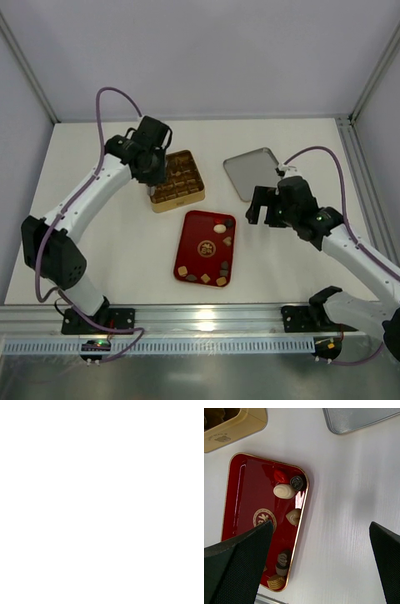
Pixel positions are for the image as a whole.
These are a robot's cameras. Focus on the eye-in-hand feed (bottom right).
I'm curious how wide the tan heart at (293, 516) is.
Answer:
2.4 cm
